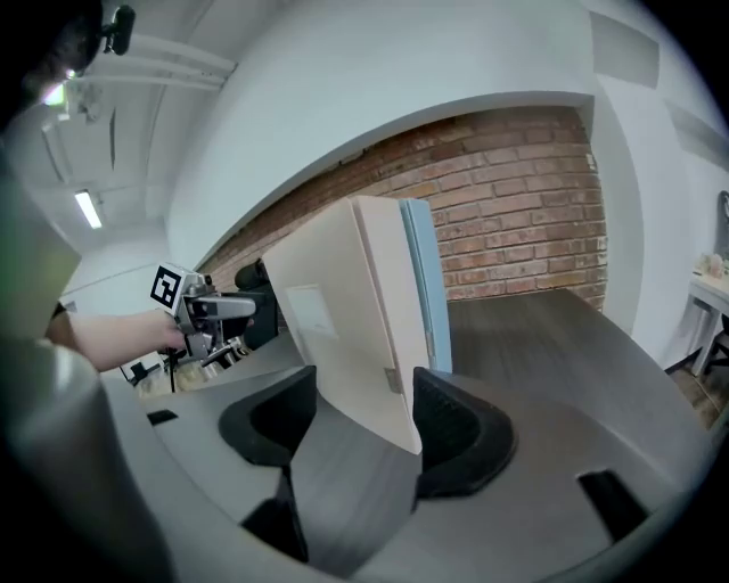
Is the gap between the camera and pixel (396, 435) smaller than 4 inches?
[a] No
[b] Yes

a

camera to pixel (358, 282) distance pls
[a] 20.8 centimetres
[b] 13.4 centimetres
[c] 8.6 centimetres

b

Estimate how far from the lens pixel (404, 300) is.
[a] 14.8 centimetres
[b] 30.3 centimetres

a

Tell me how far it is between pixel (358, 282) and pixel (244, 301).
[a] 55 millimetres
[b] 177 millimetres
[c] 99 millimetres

b

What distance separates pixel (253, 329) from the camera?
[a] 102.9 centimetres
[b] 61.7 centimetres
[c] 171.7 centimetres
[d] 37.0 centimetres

a

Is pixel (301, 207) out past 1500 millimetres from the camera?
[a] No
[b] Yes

a

